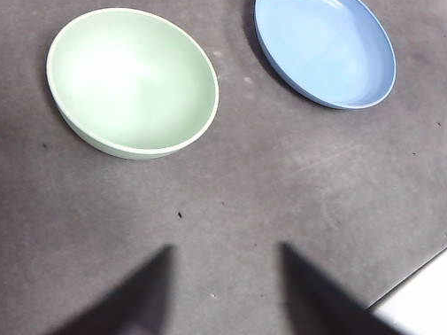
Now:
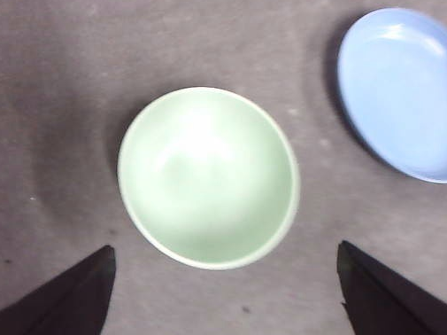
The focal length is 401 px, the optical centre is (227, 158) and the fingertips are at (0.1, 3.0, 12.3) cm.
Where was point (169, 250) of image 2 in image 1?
[99, 137]
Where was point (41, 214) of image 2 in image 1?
out of view
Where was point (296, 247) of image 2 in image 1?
[225, 164]
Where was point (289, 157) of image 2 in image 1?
[211, 72]
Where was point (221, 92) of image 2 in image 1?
[147, 15]
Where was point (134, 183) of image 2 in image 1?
[62, 76]
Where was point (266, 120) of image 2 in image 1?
[189, 39]
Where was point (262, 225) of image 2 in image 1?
[189, 128]
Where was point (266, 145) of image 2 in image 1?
[191, 66]
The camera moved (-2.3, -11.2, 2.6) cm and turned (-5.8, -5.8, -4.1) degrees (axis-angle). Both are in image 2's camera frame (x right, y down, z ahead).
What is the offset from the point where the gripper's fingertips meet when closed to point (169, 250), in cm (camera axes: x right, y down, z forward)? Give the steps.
Match in image 1: (99, 137)
Lens distortion: small
Without the rotation = (99, 137) rotated by (5.8, 5.8, 4.1) degrees = (145, 89)
Disparity in y = 89 − 250 = -161 px
Pixels from centre = 89 − 158 = -69 px
Depth = (focal length × move down − pixels from centre × move ahead) ÷ disparity = (401 × (-11.2) − (-69) × 2.6) ÷ (-161) = (-4491.2 − (-179.4)) ÷ (-161) = -4311.8 ÷ (-161) = 26.8 cm
Right of the camera = (x − centre x) × depth ÷ focal length = (169 − 227) × 26.8 ÷ 401 = -3.9 cm
Down from the camera = (y − centre y) × depth ÷ focal length = (250 − 158) × 26.8 ÷ 401 = 6.1 cm
From the fingertips = (right, down, depth) − fingertips = (-3.9, 6.1, 26.8) − (0.1, 3.0, 12.3) = (-4.0, 3.1, 14.5) cm
Between the fingers? no
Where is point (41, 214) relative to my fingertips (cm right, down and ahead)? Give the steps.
Match in image 1: out of view, so can't triangulate
Estimated depth ≈ 30.4 cm
Right of the camera = (x − centre x) × depth ÷ focal length = (41 − 227) × 30.4 ÷ 401 = -14.1 cm
Down from the camera = (y − centre y) × depth ÷ focal length = (214 − 158) × 30.4 ÷ 401 = 4.2 cm
From the fingertips = (right, down, depth) − fingertips = (-14.1, 4.2, 30.4) − (0.1, 3.0, 12.3) = (-14.2, 1.2, 18.1) cm
Between the fingers? no
